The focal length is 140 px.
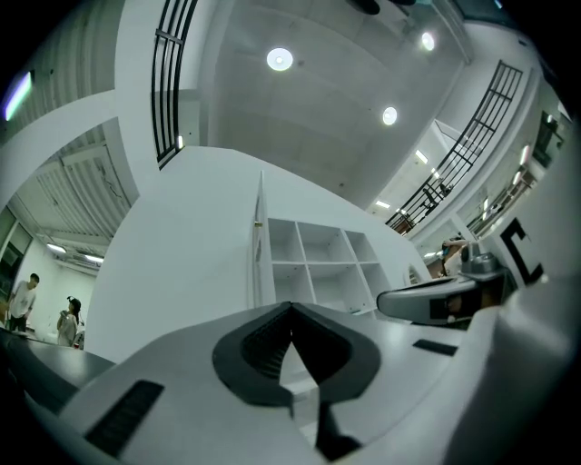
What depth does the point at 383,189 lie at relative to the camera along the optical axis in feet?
15.615

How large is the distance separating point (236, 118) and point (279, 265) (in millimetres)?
4881

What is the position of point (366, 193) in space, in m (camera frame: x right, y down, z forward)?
(3.158, -1.684, 5.128)

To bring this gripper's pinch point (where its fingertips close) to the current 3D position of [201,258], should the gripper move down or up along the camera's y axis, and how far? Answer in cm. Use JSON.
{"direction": "down", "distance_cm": 10.3}

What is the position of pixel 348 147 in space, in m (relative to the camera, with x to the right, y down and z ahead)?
(2.168, -3.247, 4.388)

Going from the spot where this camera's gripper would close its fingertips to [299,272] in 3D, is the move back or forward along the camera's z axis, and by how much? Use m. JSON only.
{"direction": "forward", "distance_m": 0.681}

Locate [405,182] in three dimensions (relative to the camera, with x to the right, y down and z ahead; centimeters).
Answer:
(465.9, -212.3, 437.8)

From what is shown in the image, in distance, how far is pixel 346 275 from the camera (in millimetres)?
946

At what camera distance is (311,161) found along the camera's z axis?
4772 mm

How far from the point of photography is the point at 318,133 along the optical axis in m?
4.010

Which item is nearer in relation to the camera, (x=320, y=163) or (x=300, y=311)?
(x=300, y=311)

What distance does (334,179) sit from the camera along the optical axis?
5.404m

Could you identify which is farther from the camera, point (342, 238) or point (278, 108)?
point (278, 108)

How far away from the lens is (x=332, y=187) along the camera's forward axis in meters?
5.709

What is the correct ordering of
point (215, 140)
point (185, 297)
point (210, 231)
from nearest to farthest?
1. point (185, 297)
2. point (210, 231)
3. point (215, 140)

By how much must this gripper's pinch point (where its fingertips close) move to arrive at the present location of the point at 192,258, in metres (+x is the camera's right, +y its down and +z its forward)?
(-0.639, 0.102, 0.668)

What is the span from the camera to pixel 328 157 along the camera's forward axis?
467.6 centimetres

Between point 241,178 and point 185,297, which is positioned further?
point 241,178

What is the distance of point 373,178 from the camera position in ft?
15.720

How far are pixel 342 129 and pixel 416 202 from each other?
372.8 cm

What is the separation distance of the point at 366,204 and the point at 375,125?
10.007ft

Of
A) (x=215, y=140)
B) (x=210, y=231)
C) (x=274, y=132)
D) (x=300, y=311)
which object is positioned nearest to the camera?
(x=300, y=311)

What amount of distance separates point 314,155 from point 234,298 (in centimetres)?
524.6

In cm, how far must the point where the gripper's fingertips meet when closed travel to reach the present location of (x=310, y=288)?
60.9

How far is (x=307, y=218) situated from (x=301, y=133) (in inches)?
163.42

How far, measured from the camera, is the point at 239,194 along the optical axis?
1315 millimetres

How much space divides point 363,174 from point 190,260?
20.801 feet
